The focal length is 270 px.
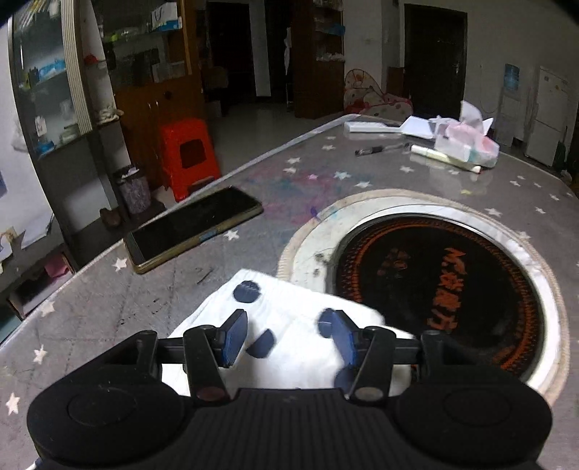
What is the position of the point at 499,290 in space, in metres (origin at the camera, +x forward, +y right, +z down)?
(0.206, 0.211, 0.040)

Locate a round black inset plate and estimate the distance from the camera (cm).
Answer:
(442, 286), 21.9 cm

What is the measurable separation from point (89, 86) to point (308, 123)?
8.412 feet

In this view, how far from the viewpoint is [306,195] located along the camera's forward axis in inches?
13.60

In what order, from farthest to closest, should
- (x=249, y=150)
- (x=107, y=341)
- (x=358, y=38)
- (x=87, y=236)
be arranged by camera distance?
(x=358, y=38) → (x=249, y=150) → (x=87, y=236) → (x=107, y=341)

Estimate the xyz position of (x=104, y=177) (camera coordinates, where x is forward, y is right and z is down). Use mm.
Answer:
(1287, -1102, -434)

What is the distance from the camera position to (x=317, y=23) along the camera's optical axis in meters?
2.543

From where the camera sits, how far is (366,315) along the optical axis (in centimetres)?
15.6

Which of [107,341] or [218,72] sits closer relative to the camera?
[107,341]

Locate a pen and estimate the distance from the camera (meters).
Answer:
(369, 150), 0.456 meters

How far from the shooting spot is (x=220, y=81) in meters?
3.472

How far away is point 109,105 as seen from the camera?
1200 millimetres

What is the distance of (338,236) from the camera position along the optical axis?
0.278 metres

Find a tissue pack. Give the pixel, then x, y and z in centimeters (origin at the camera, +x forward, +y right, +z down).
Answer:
(467, 143), at (37.9, 32.2, -19.3)

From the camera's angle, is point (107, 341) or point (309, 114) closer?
point (107, 341)

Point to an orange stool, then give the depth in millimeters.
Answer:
(188,156), 1611 millimeters

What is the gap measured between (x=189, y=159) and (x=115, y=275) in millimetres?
1590

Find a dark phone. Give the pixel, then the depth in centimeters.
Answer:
(195, 228), 28.5 centimeters

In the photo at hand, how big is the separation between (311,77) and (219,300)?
3.639 meters

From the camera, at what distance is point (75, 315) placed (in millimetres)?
202

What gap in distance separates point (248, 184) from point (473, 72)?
462.5 centimetres

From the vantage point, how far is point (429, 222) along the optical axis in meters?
0.295
